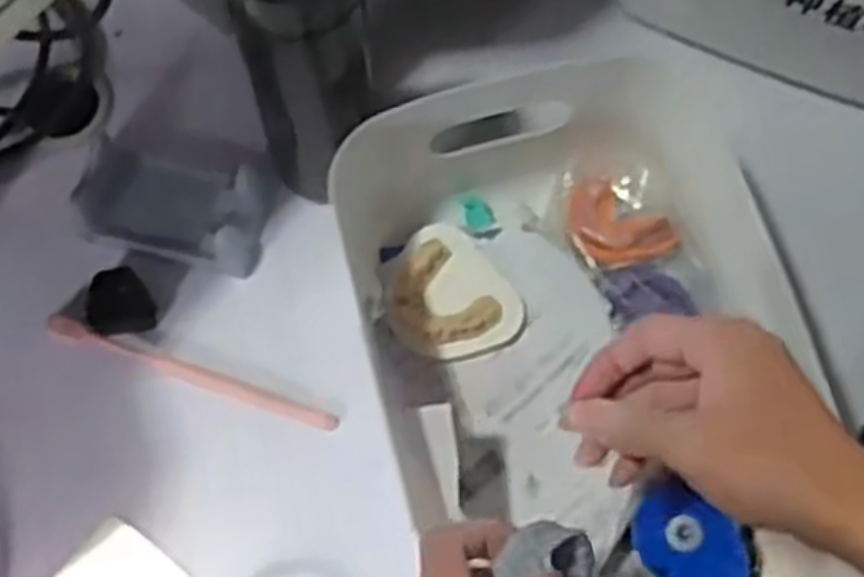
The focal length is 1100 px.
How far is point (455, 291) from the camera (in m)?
0.613
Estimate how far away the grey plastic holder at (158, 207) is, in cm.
63.8
